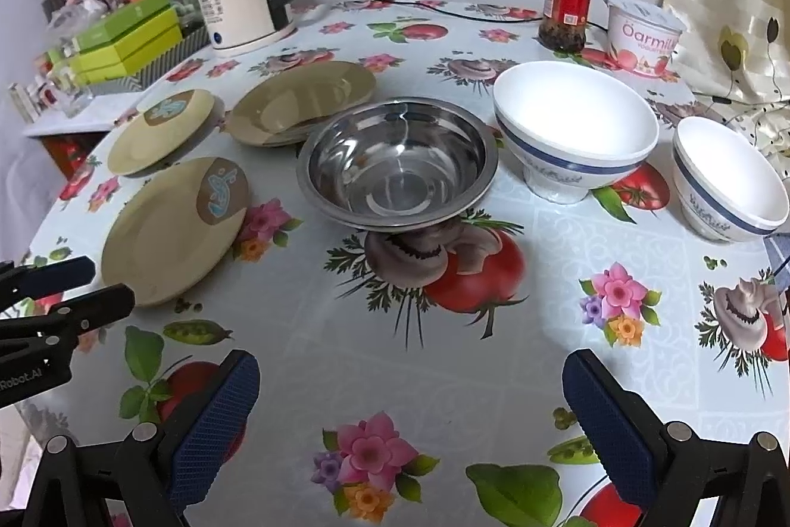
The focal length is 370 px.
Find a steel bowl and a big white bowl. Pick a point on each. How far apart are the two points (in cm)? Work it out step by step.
Steel bowl: pixel (397, 162), depth ≈ 27.5 cm
Big white bowl: pixel (577, 135), depth ≈ 24.2 cm
Difference across the image ≈ 13.4 cm
Depth difference = 27.5 - 24.2 = 3.3 cm
Distance = √(difference across the image² + depth difference²) = √(13.4² + 3.3²) = 13.8 cm
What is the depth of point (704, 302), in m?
0.187
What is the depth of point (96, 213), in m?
0.285
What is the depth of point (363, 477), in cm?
15.3
